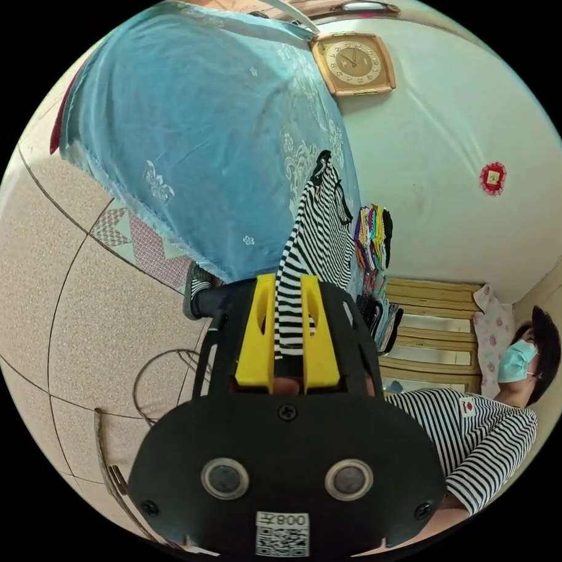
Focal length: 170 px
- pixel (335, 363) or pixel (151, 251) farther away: pixel (151, 251)
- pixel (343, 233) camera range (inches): 29.9
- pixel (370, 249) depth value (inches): 43.2
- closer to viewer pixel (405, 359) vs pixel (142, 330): pixel (142, 330)
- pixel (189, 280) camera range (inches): 30.2
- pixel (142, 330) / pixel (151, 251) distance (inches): 13.9
